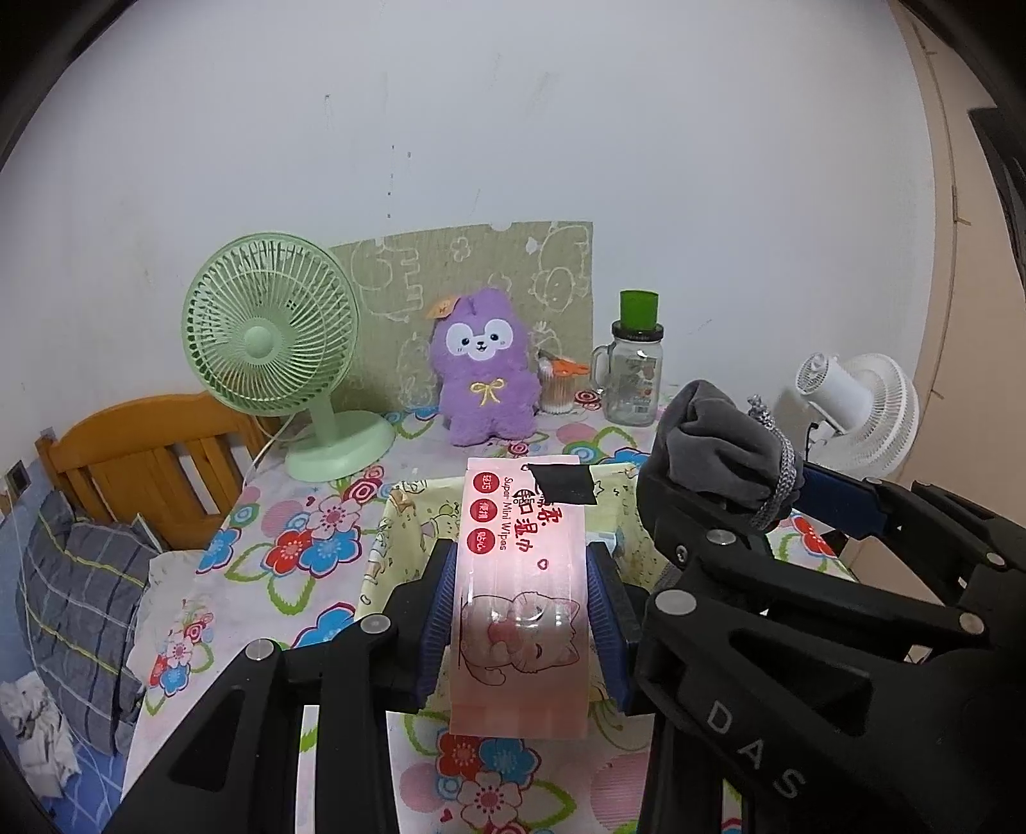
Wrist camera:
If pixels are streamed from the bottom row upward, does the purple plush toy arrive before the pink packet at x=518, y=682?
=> no
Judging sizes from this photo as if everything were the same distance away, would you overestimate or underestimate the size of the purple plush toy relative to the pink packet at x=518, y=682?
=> underestimate
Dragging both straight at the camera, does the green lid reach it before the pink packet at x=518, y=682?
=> no
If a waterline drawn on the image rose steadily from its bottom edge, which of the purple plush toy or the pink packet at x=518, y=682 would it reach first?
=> the pink packet
